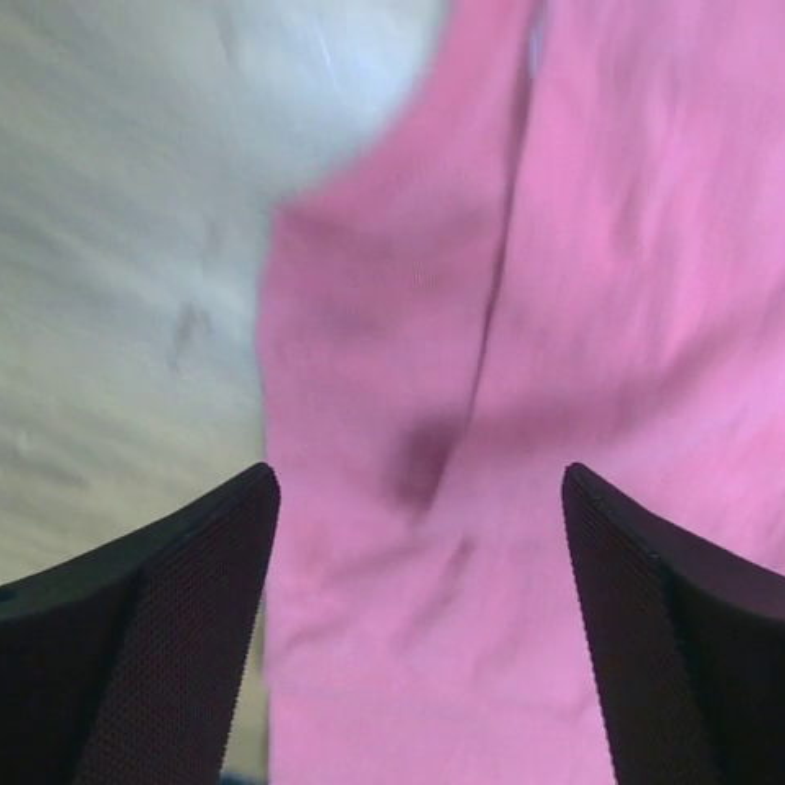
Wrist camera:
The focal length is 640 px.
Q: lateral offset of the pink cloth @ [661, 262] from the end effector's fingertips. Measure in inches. 3.2 inches to the right.
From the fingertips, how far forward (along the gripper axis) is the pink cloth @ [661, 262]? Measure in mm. About 91 millimetres.
